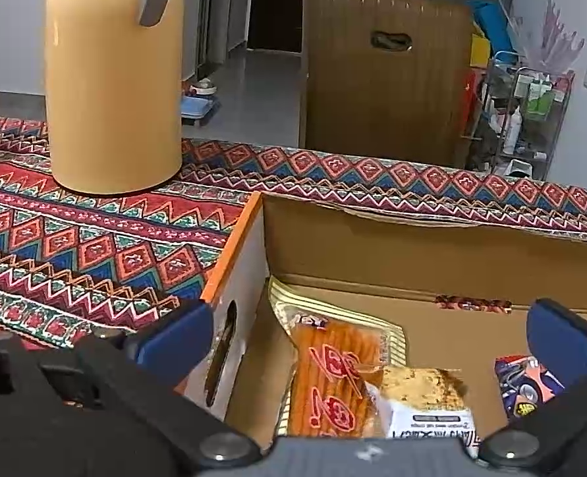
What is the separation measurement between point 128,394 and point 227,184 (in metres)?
0.407

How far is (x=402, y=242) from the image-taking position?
1.052 ft

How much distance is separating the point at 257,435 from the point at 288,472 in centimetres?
19.6

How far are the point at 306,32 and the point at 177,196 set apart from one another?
2.062 feet

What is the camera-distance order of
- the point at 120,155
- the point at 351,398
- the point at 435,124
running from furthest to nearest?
the point at 435,124
the point at 120,155
the point at 351,398

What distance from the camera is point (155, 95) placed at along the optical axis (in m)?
0.414

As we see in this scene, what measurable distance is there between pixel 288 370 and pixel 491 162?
1.871 meters

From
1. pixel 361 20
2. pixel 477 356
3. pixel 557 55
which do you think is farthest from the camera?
pixel 557 55

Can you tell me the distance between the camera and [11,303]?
0.298 meters

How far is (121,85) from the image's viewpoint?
1.275 ft

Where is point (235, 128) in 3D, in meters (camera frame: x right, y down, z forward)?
(-0.326, -0.593, 2.652)

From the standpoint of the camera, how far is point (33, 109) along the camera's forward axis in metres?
2.459

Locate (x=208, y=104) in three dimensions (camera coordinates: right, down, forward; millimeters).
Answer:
(-489, -734, 2661)

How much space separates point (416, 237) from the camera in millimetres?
317

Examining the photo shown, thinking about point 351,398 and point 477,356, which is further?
point 477,356

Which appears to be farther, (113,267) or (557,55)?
(557,55)

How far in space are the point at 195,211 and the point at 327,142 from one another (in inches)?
25.91

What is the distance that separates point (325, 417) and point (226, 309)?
0.238ft

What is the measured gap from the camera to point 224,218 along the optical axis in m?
0.418

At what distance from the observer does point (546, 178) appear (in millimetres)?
1880

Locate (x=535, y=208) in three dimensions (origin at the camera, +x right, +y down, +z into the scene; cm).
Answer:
(25.6, -2.8, 47.8)

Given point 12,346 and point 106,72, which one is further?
point 106,72

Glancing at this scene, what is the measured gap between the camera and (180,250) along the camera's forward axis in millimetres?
374
